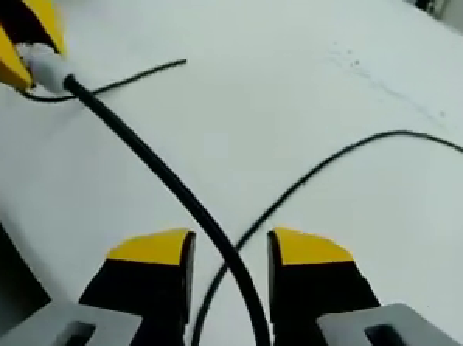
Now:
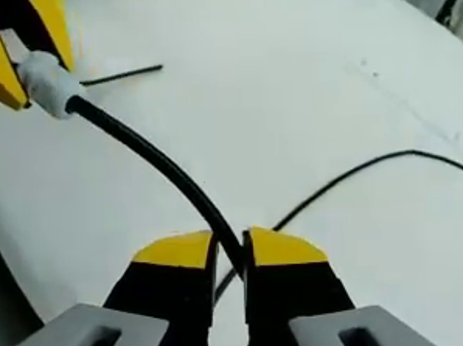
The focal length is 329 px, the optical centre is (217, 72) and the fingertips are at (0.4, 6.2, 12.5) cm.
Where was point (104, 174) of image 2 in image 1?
[103, 170]
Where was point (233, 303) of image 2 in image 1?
[231, 299]
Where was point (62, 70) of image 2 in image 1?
[59, 58]
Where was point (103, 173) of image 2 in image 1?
[102, 169]
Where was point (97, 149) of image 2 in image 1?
[96, 146]
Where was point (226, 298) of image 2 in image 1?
[220, 294]
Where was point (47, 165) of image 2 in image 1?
[50, 163]
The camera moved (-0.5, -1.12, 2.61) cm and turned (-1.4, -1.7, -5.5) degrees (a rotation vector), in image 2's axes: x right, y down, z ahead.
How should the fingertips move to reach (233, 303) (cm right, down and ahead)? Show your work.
Match in image 1: (231, 299)
Lens distortion: too large to triangulate
Depth ~ 23.1 cm
Right of the camera ~ 1.4 cm
Down from the camera ~ 19.8 cm
From the fingertips = (right, down, depth) - fingertips = (1.4, 19.8, 23.1) - (0.4, 6.2, 12.5) = (1.0, 13.6, 10.6) cm
Between the fingers? no
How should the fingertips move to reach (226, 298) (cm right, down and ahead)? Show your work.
Match in image 1: (220, 294)
Lens distortion: too large to triangulate
Depth ~ 23.3 cm
Right of the camera ~ 0.7 cm
Down from the camera ~ 19.4 cm
From the fingertips = (right, down, depth) - fingertips = (0.7, 19.4, 23.3) - (0.4, 6.2, 12.5) = (0.3, 13.2, 10.8) cm
Between the fingers? no
